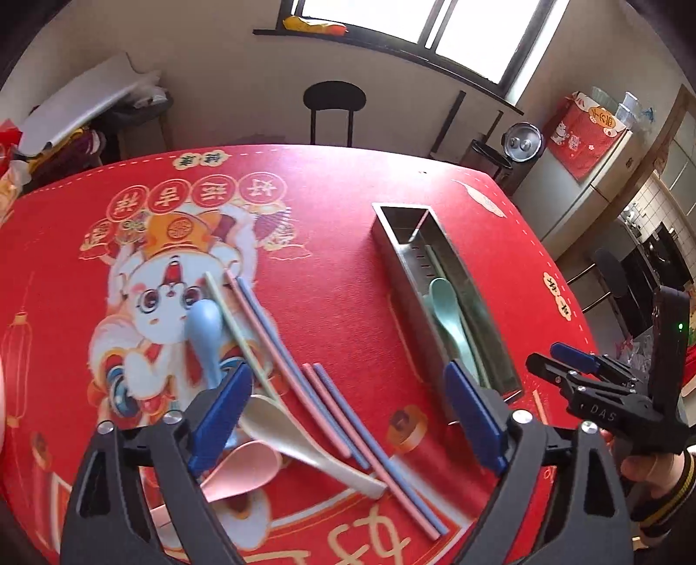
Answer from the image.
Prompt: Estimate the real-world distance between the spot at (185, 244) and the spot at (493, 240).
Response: About 0.506 meters.

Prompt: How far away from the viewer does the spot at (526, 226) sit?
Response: About 0.536 meters.

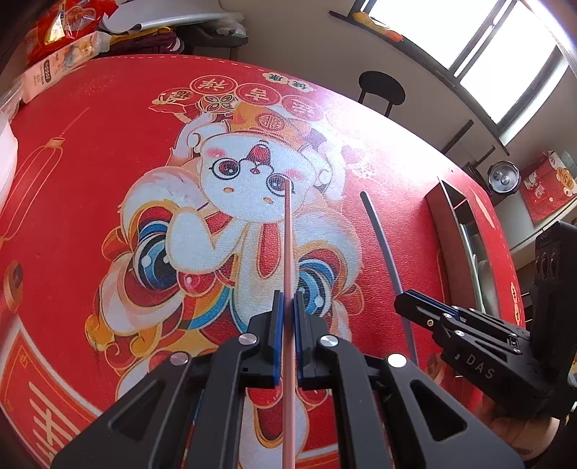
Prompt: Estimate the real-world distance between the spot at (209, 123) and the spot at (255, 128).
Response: About 0.055 meters.

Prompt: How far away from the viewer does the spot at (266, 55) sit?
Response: About 0.805 meters.

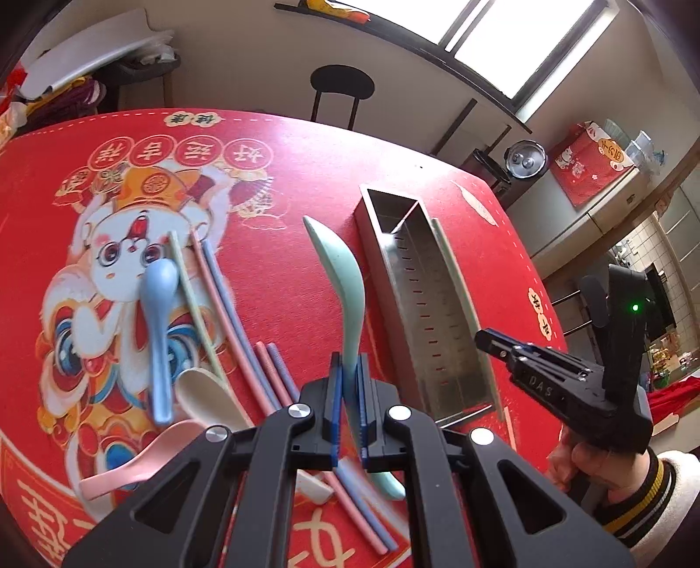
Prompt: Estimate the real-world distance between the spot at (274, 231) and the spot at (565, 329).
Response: About 2.891 meters.

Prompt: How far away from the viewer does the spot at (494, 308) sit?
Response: About 0.373 meters.

